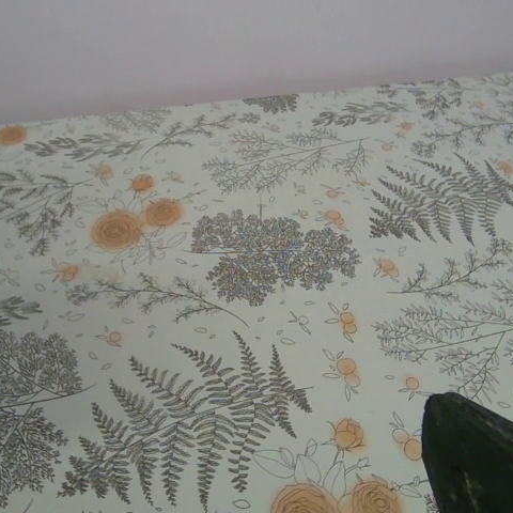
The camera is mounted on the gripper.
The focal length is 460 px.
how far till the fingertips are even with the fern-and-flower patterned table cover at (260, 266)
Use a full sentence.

Only counting the approach direction, the fern-and-flower patterned table cover at (260, 266) is forward of the fingertip plane by 9.6 in.

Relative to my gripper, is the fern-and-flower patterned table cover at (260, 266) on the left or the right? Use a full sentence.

The fern-and-flower patterned table cover at (260, 266) is positioned to the gripper's right.

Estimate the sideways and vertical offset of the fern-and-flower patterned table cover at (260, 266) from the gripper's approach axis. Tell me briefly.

Shift 1.8 in right and 3.3 in down.

